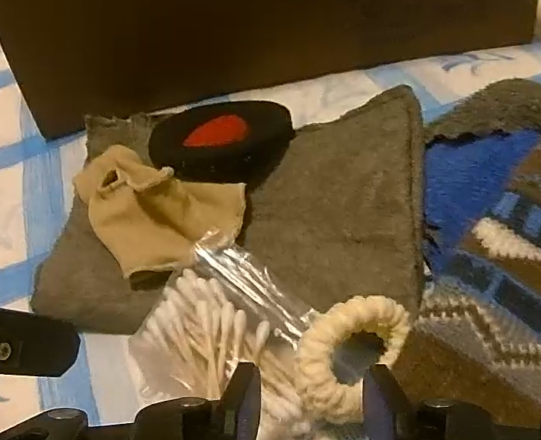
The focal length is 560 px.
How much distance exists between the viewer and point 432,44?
13.79 inches

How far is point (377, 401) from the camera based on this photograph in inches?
4.15

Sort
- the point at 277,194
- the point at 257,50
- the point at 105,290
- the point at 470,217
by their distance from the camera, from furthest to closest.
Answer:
the point at 257,50, the point at 277,194, the point at 105,290, the point at 470,217

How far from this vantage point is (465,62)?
0.35 m

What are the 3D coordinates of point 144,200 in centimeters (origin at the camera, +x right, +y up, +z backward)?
(-5.7, 0.9, -25.6)

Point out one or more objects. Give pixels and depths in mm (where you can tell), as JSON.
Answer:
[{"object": "cream woolly ring", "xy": [350, 354]}, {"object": "blue cloth", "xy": [464, 186], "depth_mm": 237}]

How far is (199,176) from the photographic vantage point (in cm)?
27.6

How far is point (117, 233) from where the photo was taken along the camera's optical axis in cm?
25.7

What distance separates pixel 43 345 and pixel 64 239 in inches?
4.58

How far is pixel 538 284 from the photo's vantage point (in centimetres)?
18.2

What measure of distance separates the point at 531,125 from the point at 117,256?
192mm

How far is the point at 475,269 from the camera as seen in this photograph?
188mm

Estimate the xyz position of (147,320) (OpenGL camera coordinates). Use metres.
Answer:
(-0.048, -0.039, -0.217)

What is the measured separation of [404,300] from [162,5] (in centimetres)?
21.0

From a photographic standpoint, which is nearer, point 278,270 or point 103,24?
point 278,270

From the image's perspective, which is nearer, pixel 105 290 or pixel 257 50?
pixel 105 290

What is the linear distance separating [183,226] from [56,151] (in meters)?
0.15

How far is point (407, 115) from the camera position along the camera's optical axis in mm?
263
